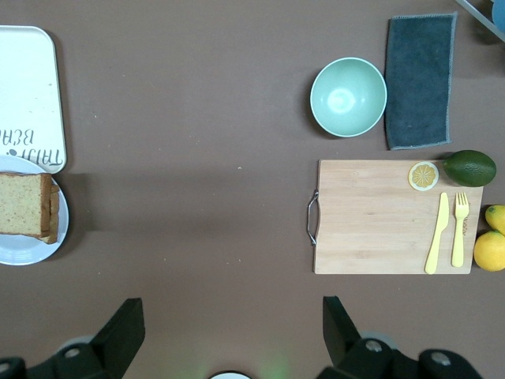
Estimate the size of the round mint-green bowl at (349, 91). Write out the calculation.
True span ≈ 13.4 cm
Edge pixels: (348, 58), (348, 136)
Span in the image = 136 - 58 = 78 px
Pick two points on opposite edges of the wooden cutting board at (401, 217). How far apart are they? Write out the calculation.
True span ≈ 32.6 cm
Edge pixels: (319, 217), (478, 217)
Span in the image = 478 - 319 = 159 px
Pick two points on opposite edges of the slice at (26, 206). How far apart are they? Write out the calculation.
True span ≈ 10.6 cm
Edge pixels: (26, 174), (26, 234)
Span in the image = 234 - 174 = 60 px
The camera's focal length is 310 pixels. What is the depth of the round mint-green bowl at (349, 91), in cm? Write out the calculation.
Distance = focal length · true span / span in the image = 310 · 13.4 / 78 = 53.3 cm
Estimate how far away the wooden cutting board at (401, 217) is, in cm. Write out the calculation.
Distance = focal length · true span / span in the image = 310 · 32.6 / 159 = 63.6 cm
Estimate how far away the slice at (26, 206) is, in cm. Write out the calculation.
Distance = focal length · true span / span in the image = 310 · 10.6 / 60 = 54.8 cm
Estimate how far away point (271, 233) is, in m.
0.626
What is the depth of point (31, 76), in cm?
56.1
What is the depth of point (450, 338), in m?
0.674
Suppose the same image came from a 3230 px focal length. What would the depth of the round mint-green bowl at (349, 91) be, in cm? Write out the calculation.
Distance = focal length · true span / span in the image = 3230 · 13.4 / 78 = 554.9 cm
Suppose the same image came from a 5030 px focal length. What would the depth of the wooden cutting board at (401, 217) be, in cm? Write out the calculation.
Distance = focal length · true span / span in the image = 5030 · 32.6 / 159 = 1031.3 cm
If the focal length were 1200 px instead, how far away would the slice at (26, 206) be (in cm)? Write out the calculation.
Distance = focal length · true span / span in the image = 1200 · 10.6 / 60 = 212.0 cm
